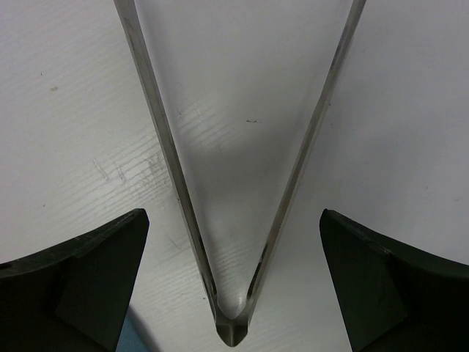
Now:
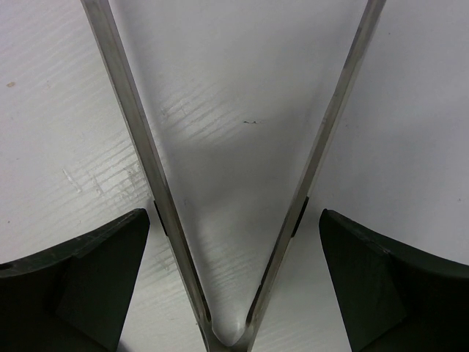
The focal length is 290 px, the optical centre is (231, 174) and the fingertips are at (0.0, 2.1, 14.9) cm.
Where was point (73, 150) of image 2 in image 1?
[103, 144]
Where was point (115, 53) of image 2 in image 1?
[144, 64]
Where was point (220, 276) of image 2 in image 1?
[225, 254]
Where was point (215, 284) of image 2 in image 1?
[220, 262]
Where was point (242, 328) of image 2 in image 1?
[244, 302]
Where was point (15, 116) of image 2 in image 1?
[55, 115]
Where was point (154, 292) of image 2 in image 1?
[168, 269]
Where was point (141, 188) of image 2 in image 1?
[159, 176]
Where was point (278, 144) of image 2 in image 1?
[275, 140]
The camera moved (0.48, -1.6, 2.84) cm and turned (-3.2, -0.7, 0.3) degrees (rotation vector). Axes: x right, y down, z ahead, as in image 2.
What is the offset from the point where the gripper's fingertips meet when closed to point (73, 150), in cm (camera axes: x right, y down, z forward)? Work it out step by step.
In image 1: (103, 144)
Lens distortion: small
With the camera's turn undone = (103, 144) rotated by (3.2, 0.7, -0.3) degrees = (106, 128)
Shift in x = 106 − 73 = 33 px
Pixels from centre = 106 − 231 = -125 px
Depth = (focal length × move right − pixels from centre × move ahead) ÷ shift = (290 × 0.48 − (-125) × 2.84) ÷ 33 = (139.2 − (-355)) ÷ 33 = 494.2 ÷ 33 = 15.0 cm
Right of the camera = (x − centre x) × depth ÷ focal length = (73 − 231) × 15.0 ÷ 290 = -8.2 cm
Down from the camera = (y − centre y) × depth ÷ focal length = (150 − 174) × 15.0 ÷ 290 = -1.2 cm
From the fingertips = (right, down, depth) − fingertips = (-8.2, -1.2, 15.0) − (0.0, 2.1, 14.9) = (-8.2, -3.3, 0.1) cm
Between the fingers? no
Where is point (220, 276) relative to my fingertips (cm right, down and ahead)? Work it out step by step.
In image 1: (225, 254)
Lens distortion: small
With the camera's turn undone = (225, 254) rotated by (3.2, 0.7, -0.3) degrees = (229, 237)
Shift in y = 237 − 276 = -39 px
Pixels from centre = 237 − 174 = 63 px
Depth = (focal length × move down − pixels from centre × move ahead) ÷ shift = (290 × (-1.6) − 63 × 2.84) ÷ (-39) = (-464 − 178.92) ÷ (-39) = -642.92 ÷ (-39) = 16.5 cm
Right of the camera = (x − centre x) × depth ÷ focal length = (220 − 231) × 16.5 ÷ 290 = -0.6 cm
Down from the camera = (y − centre y) × depth ÷ focal length = (276 − 174) × 16.5 ÷ 290 = 5.8 cm
From the fingertips = (right, down, depth) − fingertips = (-0.6, 5.8, 16.5) − (0.0, 2.1, 14.9) = (-0.6, 3.7, 1.6) cm
Between the fingers? no
